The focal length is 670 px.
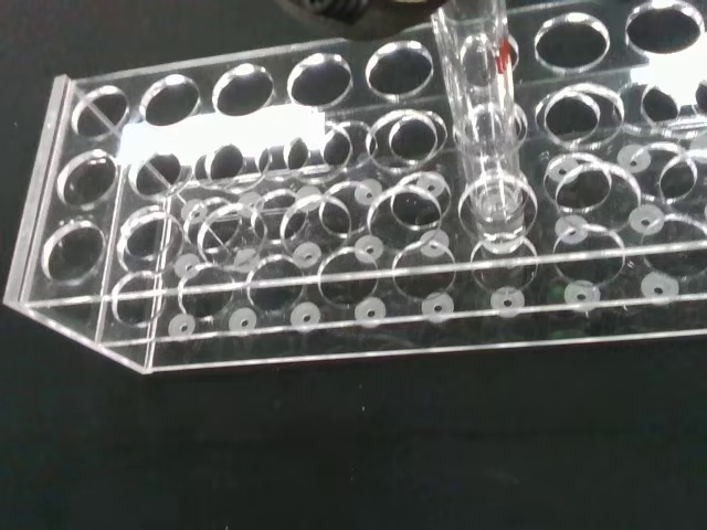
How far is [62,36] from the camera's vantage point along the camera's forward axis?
34.4 centimetres

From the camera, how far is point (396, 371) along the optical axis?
234 millimetres

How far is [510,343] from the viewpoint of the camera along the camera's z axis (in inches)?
9.01

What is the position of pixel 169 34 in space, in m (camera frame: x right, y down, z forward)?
(-0.090, -0.112, 0.328)

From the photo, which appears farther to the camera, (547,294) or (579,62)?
(579,62)

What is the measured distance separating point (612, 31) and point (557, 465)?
13.2 cm

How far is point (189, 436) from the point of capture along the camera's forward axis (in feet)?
0.792

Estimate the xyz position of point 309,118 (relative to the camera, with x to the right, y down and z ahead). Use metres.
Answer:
(-0.015, -0.047, 0.215)

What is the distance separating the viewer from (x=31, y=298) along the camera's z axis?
0.186 meters

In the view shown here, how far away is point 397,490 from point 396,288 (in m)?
0.069

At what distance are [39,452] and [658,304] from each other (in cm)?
22.6

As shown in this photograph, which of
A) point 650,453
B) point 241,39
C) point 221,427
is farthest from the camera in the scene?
point 241,39

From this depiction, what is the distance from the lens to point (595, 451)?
0.210 metres

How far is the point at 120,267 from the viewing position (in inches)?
8.73

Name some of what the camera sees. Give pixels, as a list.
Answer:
- rack (331,276)
- test tube (481,123)

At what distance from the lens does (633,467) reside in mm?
206

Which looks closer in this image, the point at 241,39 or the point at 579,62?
the point at 579,62

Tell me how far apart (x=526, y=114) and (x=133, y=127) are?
4.86 inches
